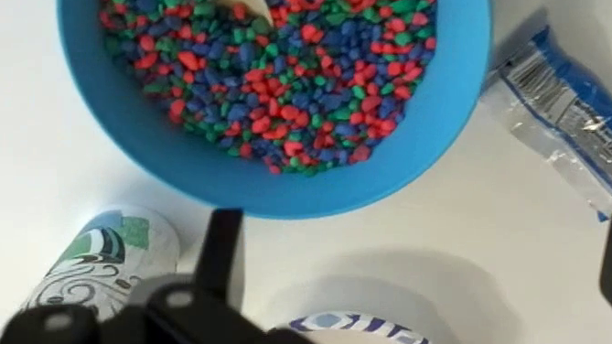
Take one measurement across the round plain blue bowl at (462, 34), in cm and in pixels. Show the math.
Actual size ≈ 17.5 cm
Edge pixels: (59, 26), (491, 26)
Size in the image = 491 - 59 = 432 px
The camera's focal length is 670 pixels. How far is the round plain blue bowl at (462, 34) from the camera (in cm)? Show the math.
Distance from the camera = focal length · actual size / size in the image = 670 · 17.5 / 432 = 27.1 cm
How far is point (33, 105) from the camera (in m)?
0.38
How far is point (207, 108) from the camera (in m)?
0.31
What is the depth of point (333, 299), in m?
0.44
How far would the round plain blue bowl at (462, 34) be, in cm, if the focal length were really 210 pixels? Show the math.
Distance from the camera = focal length · actual size / size in the image = 210 · 17.5 / 432 = 8.5 cm
